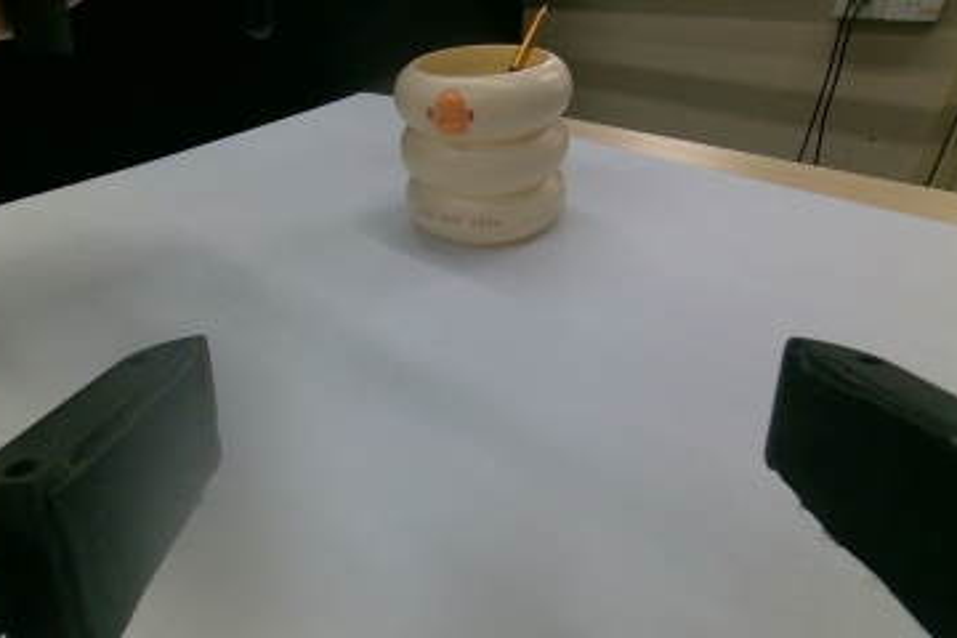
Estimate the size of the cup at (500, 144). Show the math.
Physical size ≈ 9.6 cm
Edge pixels: (402, 144), (567, 144)
Size in pixels = 567 - 402 = 165 px
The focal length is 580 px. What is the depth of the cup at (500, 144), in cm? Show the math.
Distance from the camera = focal length × physical size / size in pixels = 580 × 9.6 / 165 = 33.7 cm
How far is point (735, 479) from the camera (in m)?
0.20
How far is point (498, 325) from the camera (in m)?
0.28
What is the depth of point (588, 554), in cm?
18.4
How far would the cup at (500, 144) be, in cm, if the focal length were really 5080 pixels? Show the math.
Distance from the camera = focal length × physical size / size in pixels = 5080 × 9.6 / 165 = 295.6 cm
